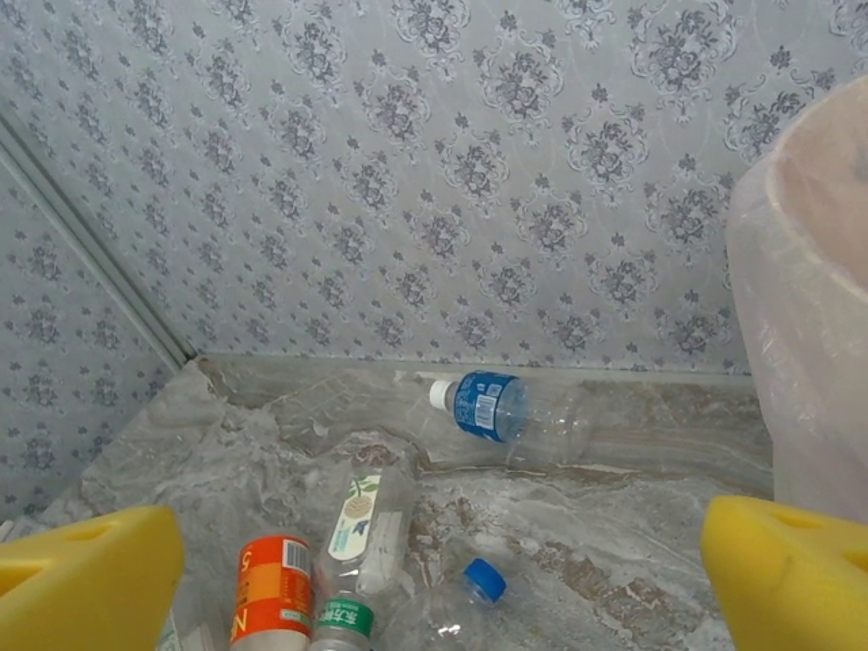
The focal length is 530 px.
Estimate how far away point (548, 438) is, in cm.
50.5
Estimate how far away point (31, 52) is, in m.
0.586
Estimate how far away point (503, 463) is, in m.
0.502
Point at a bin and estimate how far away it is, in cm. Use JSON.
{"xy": [807, 312], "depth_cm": 15.0}
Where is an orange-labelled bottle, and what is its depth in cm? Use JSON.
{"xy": [271, 590], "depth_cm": 40.6}
